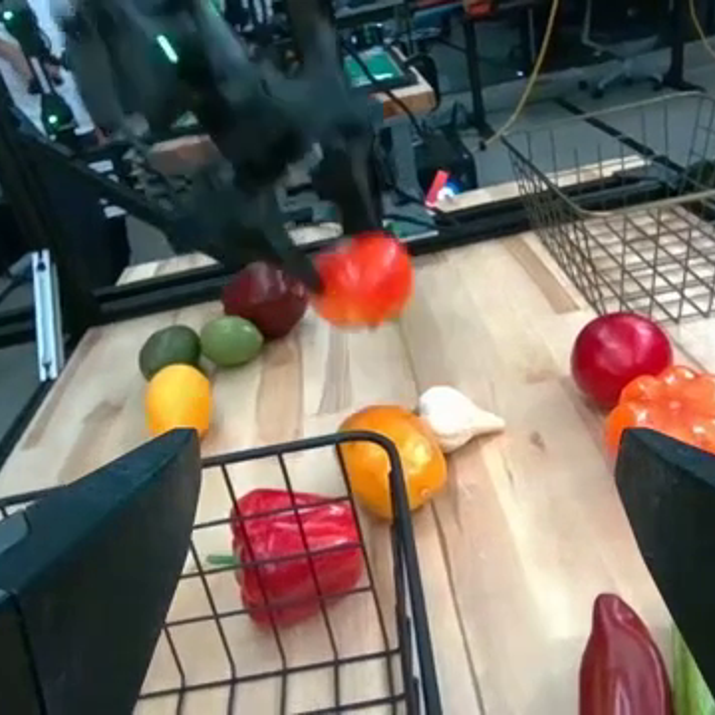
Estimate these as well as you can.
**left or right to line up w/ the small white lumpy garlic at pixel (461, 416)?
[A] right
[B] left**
[A] right

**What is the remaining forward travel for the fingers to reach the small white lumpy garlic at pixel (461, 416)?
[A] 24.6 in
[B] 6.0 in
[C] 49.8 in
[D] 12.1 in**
[D] 12.1 in

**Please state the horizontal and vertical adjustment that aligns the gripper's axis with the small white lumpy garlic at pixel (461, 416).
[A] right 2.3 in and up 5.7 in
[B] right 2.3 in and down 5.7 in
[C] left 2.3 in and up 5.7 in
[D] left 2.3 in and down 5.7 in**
[B] right 2.3 in and down 5.7 in

